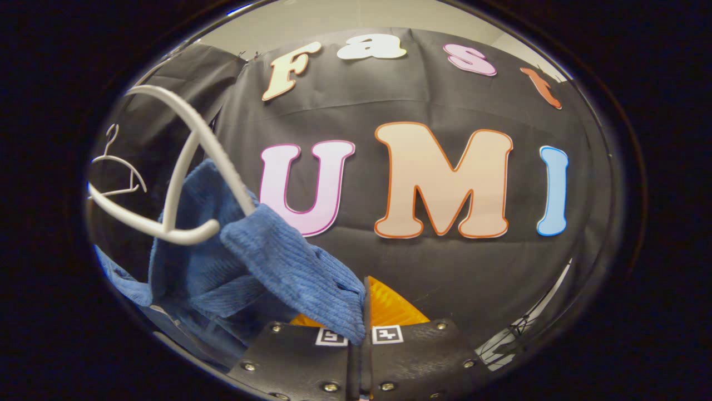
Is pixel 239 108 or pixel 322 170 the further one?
pixel 239 108

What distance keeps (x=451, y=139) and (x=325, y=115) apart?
401mm

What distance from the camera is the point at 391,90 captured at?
1.479 ft

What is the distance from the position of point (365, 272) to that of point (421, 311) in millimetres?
215

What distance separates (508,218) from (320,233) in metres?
0.52

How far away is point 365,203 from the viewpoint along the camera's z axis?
45.5cm

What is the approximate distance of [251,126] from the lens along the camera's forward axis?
577mm

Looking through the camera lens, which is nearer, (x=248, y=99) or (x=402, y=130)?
(x=402, y=130)

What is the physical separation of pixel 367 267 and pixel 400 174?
28.3 cm

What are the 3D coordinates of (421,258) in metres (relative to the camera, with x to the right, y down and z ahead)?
(0.161, 0.152, 0.404)

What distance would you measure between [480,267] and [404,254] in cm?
22.4

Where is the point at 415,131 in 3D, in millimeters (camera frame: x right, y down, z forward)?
(154, -222, 419)

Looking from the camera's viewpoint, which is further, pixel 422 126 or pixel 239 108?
pixel 239 108

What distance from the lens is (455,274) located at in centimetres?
37.6

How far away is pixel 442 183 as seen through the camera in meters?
0.40

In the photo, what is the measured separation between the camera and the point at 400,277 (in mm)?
411

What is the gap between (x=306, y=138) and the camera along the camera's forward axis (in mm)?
526

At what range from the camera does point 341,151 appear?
1.606 feet

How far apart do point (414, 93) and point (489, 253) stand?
57.0cm

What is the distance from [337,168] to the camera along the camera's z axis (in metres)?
0.49

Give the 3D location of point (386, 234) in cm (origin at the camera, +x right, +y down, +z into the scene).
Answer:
(7.3, 8.4, 43.0)
